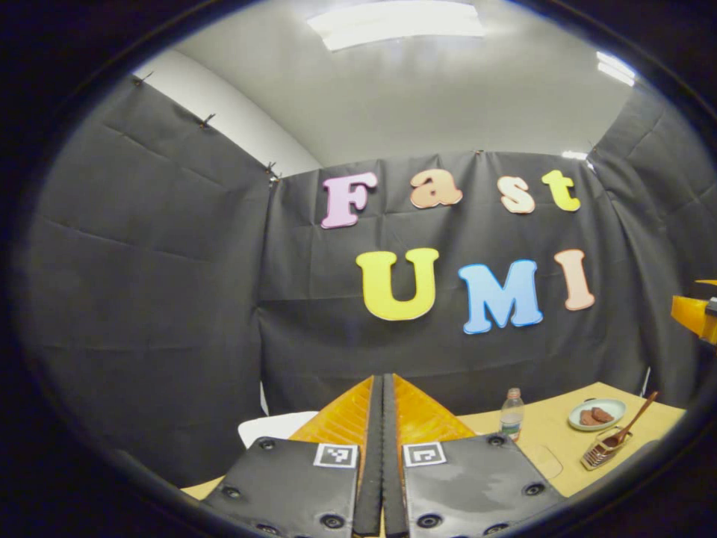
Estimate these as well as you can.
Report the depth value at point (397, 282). 38.3 in.
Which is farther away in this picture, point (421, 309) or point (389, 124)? Point (389, 124).
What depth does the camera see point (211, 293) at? 36.9 in.
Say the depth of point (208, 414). 27.2 in.
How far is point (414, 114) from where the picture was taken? 80.9 in.
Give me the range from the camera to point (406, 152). 107.0 in.
